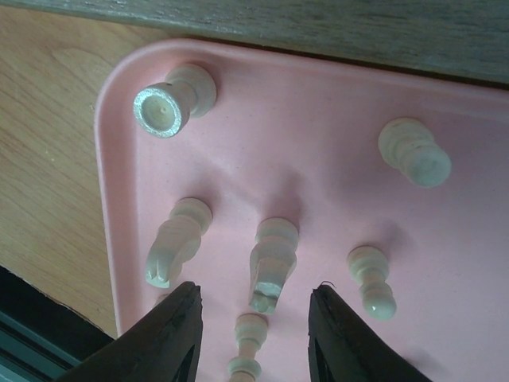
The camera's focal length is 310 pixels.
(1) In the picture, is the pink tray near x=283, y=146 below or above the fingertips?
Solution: Above
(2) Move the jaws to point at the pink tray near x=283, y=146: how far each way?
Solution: Right by 0.8 cm, up by 3.8 cm
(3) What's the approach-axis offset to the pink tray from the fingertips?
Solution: 3.6 cm
